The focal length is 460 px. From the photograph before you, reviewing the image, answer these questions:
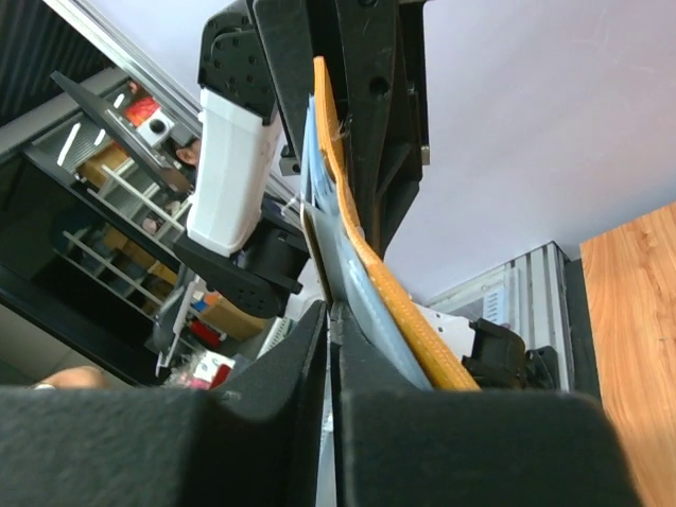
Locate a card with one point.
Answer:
(315, 245)

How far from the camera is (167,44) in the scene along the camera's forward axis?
0.68 metres

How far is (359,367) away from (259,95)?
26.9 cm

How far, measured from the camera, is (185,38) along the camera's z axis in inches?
26.35

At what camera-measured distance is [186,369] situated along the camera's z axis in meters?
3.90

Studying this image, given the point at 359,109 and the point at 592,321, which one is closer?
the point at 359,109

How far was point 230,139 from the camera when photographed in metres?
0.37

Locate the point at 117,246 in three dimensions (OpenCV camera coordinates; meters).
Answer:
(-2.115, -0.066, 4.426)

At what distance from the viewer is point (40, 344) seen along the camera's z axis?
12.646ft

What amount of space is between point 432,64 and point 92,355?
4.14 metres

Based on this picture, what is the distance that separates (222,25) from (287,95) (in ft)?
0.43

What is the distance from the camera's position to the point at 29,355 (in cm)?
389.9

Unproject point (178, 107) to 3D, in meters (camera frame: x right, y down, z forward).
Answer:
(-0.253, -0.233, 0.731)

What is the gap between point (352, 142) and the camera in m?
0.18

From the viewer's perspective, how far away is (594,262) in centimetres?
63.0

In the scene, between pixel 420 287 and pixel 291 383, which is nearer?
pixel 291 383

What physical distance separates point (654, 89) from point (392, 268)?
488 mm

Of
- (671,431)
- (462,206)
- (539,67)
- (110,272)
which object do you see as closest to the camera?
(671,431)
